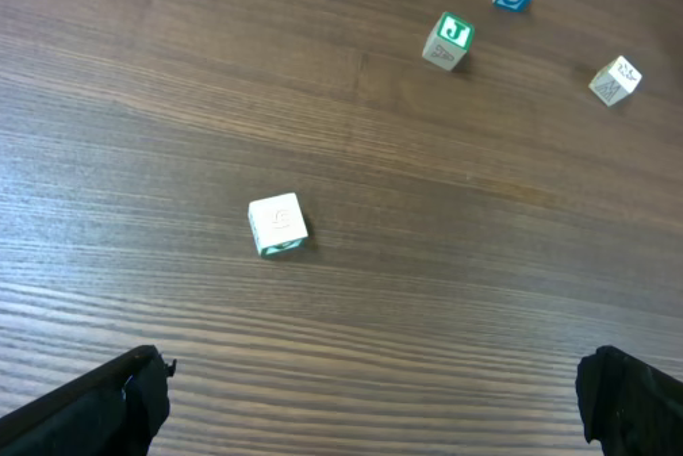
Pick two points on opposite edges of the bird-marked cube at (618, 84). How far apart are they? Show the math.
True size: about 3.4 cm
Opposite edges: (603, 69), (628, 93)
Size in pixels = sqrt((628 - 603)^2 + (93 - 69)^2) = 35 px
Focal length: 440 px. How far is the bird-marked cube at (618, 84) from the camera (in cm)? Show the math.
Depth = focal length * true size / size in pixels = 440 * 3.4 / 35 = 42.7 cm
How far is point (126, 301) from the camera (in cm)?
26.3
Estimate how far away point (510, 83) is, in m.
0.41
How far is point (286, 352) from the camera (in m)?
0.28
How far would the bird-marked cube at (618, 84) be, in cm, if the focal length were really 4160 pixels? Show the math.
Depth = focal length * true size / size in pixels = 4160 * 3.4 / 35 = 404.1 cm
